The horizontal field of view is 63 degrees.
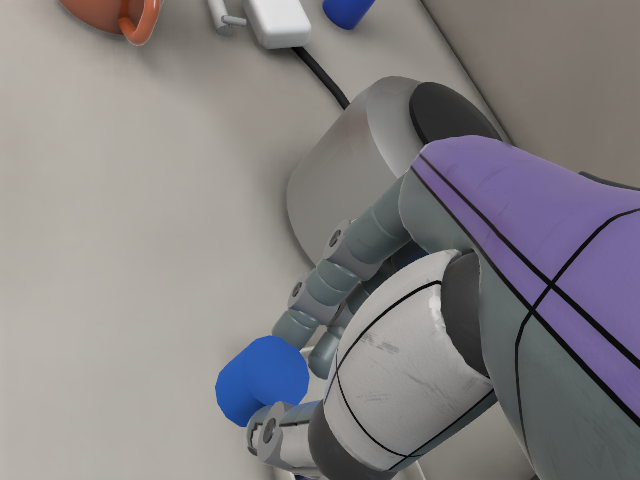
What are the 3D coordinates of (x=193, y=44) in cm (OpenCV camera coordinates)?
(-11.8, -18.3, 49.1)

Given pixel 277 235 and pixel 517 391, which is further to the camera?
pixel 277 235

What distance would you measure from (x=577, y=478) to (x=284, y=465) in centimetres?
9.4

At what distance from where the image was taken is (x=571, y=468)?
0.208ft

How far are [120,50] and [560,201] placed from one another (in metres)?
0.438

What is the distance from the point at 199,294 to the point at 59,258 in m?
0.090

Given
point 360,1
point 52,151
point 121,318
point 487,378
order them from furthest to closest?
point 360,1 → point 52,151 → point 121,318 → point 487,378

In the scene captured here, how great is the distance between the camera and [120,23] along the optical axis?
424 millimetres

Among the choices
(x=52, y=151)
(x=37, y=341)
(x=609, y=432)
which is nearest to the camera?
(x=609, y=432)

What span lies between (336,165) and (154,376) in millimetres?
189

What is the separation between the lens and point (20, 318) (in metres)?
0.292

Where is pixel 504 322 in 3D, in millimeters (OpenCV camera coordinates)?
(26, 11, 73)

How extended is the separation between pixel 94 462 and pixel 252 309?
5.55 inches

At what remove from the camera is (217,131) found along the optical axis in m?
0.450

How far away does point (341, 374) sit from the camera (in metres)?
0.103

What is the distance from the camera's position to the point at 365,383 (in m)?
0.097

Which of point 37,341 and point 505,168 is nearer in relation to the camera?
point 505,168

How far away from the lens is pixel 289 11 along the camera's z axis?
1.767 feet

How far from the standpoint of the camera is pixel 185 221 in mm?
385

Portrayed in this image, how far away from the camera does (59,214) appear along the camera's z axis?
1.100ft

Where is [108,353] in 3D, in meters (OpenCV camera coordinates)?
(-0.124, 0.067, 0.308)

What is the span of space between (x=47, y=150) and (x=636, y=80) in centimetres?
64.6
